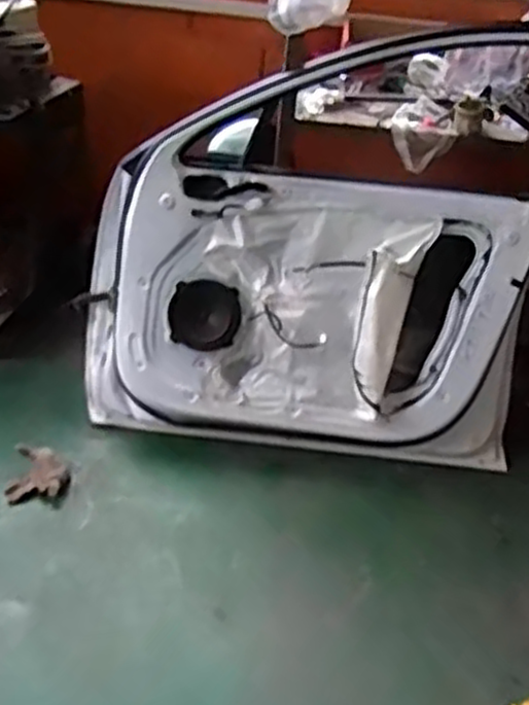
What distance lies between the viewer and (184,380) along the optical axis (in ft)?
6.267

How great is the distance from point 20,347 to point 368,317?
3.143ft

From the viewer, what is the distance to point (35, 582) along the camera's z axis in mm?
1706

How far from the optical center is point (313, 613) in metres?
1.579

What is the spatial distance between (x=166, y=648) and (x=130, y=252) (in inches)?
35.74

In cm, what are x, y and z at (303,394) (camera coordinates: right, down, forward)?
(9.7, 10.4, 189.5)

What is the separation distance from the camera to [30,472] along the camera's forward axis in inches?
72.40

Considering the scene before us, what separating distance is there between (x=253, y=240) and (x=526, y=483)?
3.105 feet

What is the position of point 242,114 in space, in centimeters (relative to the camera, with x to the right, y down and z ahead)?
(-5.2, -57.4, 183.5)

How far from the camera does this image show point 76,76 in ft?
7.115

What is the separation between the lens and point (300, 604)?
5.251ft

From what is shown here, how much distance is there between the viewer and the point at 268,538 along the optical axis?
174.2 cm

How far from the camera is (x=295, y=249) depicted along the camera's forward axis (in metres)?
1.857

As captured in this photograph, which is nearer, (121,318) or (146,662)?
(146,662)

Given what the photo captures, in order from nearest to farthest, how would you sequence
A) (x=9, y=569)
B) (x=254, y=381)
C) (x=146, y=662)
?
(x=146, y=662) → (x=9, y=569) → (x=254, y=381)

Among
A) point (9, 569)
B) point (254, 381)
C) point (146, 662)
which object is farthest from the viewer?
point (254, 381)

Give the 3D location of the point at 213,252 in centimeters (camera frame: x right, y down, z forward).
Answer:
(-12.2, -24.4, 186.7)

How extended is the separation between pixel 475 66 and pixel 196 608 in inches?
59.75

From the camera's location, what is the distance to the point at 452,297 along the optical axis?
1858mm

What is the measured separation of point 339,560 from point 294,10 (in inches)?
46.63

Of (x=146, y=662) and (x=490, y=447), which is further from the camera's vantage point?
(x=490, y=447)

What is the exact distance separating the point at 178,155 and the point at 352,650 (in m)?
1.178

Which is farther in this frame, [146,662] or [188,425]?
[188,425]
